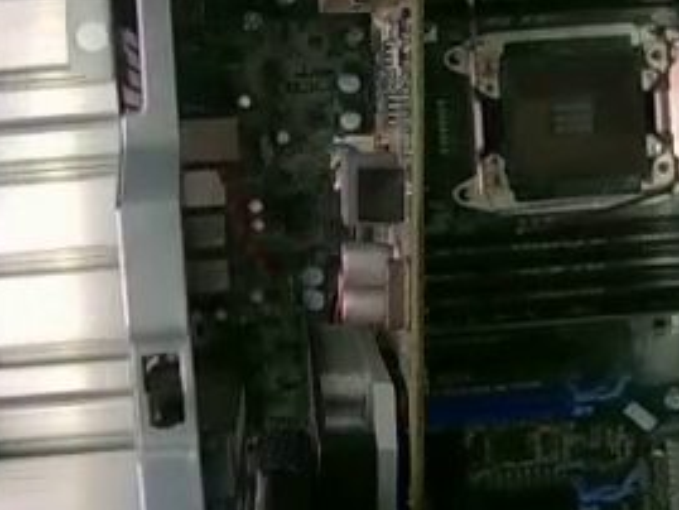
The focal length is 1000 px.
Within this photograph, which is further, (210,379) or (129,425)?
(129,425)

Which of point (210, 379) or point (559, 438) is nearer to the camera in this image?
point (210, 379)

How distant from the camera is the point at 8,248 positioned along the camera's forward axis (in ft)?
1.40

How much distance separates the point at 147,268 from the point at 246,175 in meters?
0.15

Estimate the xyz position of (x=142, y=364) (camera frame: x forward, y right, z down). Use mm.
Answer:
(263, -52, 28)

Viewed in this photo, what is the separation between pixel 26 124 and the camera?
1.378 ft

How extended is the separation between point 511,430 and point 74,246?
20.0 cm

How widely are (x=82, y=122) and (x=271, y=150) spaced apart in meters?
0.09

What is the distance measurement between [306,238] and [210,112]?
65 millimetres

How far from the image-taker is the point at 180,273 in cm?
26.0

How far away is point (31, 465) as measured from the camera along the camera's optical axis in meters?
0.43

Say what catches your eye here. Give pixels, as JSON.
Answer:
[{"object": "gpu", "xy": [377, 306]}]

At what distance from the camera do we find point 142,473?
0.870 feet

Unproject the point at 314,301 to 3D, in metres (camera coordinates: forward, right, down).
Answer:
(0.409, -0.011, 0.018)

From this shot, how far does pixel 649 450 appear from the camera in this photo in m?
0.43

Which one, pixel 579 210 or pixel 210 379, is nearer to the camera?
pixel 210 379

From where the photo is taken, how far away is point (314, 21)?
1.319 ft

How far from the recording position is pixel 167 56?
27.0 cm
